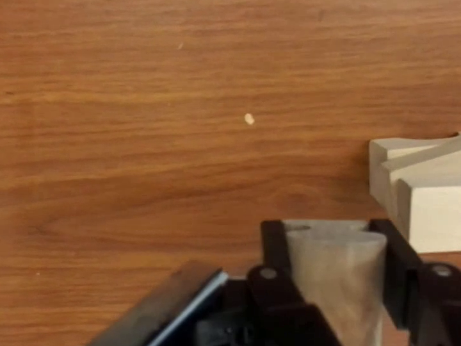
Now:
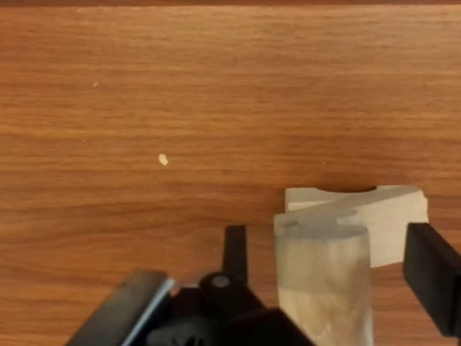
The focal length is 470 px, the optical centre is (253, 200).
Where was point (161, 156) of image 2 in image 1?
[247, 115]
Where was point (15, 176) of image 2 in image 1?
[99, 145]
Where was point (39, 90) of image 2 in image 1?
[123, 54]
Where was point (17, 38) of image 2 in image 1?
[100, 2]
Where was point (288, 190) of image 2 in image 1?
[372, 142]
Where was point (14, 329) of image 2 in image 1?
[100, 300]
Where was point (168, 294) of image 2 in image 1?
on the gripper
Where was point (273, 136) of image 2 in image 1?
[357, 89]
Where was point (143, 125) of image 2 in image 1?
[229, 85]
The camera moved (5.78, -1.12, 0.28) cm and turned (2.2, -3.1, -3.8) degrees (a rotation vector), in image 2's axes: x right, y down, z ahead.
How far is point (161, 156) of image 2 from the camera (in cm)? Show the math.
Same point in image 1: (247, 115)
Lens distortion: small
Corrected for the turn = (247, 115) rotated by (-2.2, 3.1, 3.8) degrees = (277, 134)
Parallax in x = 277 - 161 = 116 px
Pixels from centre = 277 - 253 = 24 px
Depth = (focal length × move right - pixels from centre × move ahead) / parallax = (470 × 5.78 - 24 × 0.28) / 116 = (2716.6 - 6.72) / 116 = 2709.88 / 116 = 23.4 cm
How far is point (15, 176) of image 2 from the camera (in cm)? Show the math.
Same point in image 1: (99, 145)
Lens distortion: small
Corrected for the turn = (99, 145) rotated by (-2.2, 3.1, 3.8) degrees = (131, 155)
Parallax in x = 131 - 15 = 116 px
Pixels from centre = 131 - 253 = -122 px
Depth = (focal length × move right - pixels from centre × move ahead) / parallax = (470 × 5.78 - (-122) × 0.28) / 116 = (2716.6 - (-34.16)) / 116 = 2750.76 / 116 = 23.7 cm
